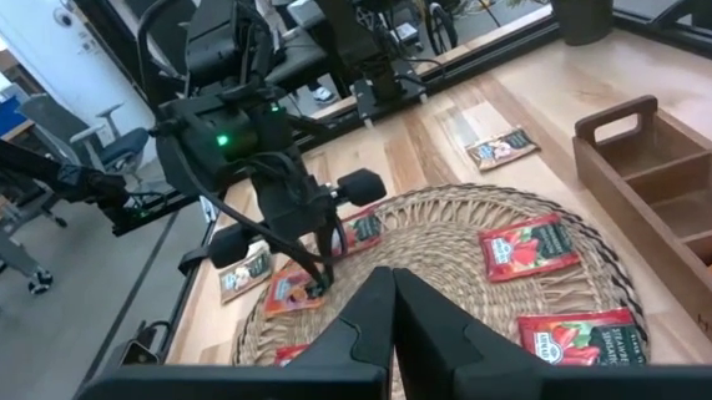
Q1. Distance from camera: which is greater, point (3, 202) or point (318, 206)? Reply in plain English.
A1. Between point (3, 202) and point (318, 206), the more distant from the lens is point (3, 202).

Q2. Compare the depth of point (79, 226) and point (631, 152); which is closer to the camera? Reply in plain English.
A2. Looking at point (79, 226) and point (631, 152), the camera sits closer to point (631, 152).

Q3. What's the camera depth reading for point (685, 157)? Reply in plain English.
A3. The camera's distance to point (685, 157) comes out to 32.9 cm.

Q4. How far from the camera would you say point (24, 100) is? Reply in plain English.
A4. The scene depth at point (24, 100) is 295.6 cm.

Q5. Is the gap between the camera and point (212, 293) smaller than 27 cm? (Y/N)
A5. N

